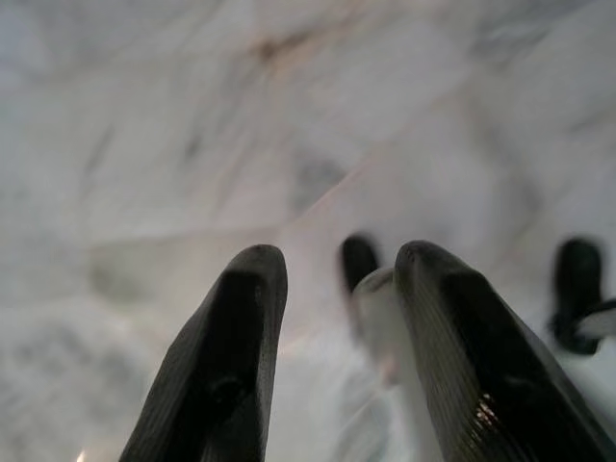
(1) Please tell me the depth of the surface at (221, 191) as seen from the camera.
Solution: About 0.72 meters from the camera.
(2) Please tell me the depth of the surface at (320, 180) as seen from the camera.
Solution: About 0.69 meters from the camera.
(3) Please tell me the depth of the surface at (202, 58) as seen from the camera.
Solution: About 0.75 meters from the camera.
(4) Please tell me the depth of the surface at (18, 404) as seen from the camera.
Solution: About 0.81 meters from the camera.
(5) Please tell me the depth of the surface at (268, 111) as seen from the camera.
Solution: About 0.70 meters from the camera.
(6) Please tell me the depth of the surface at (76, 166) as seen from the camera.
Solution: About 0.80 meters from the camera.
